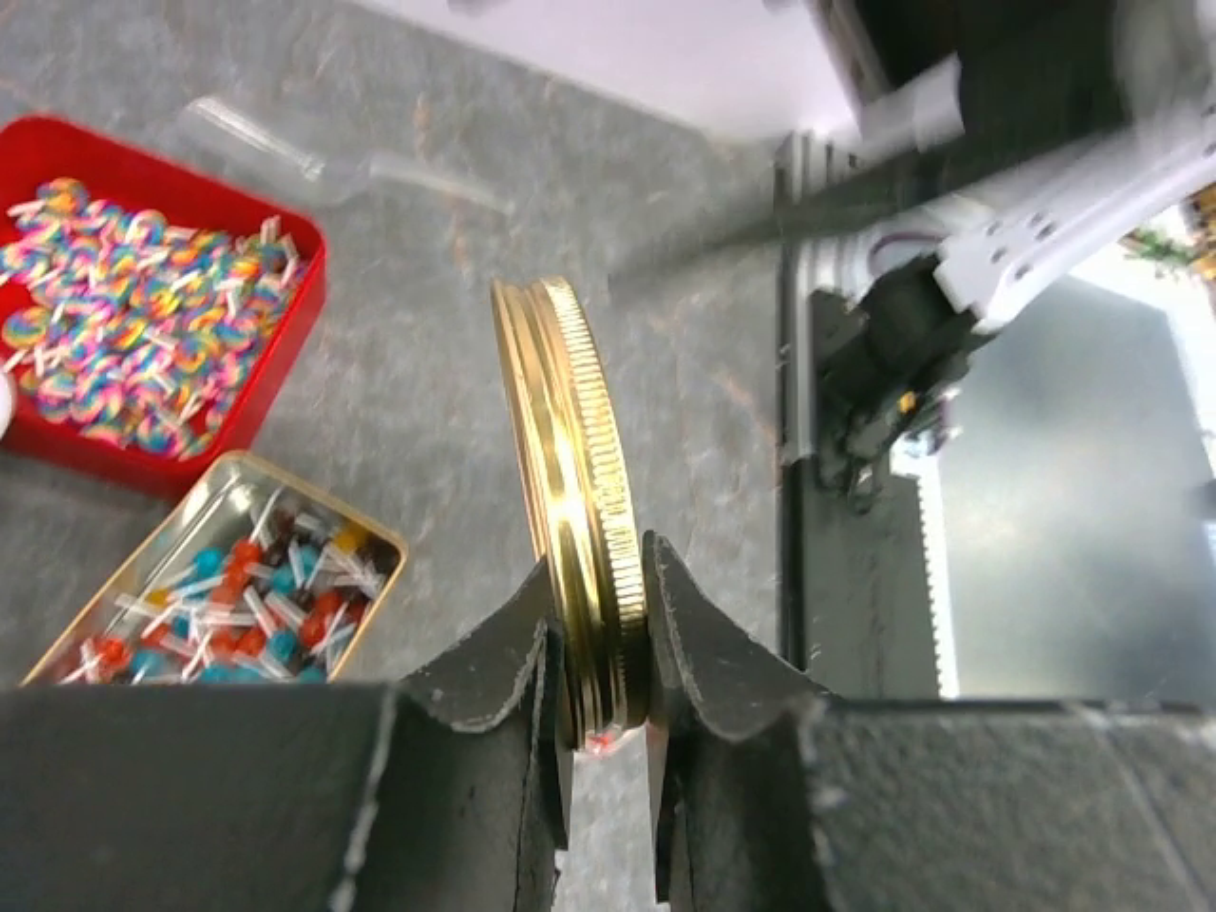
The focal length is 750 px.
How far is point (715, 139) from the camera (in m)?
0.723
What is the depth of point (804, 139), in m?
0.768
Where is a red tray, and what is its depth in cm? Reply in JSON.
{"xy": [40, 147], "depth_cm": 44.5}
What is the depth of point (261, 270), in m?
0.479
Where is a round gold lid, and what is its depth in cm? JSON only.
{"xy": [572, 464], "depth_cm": 9.9}
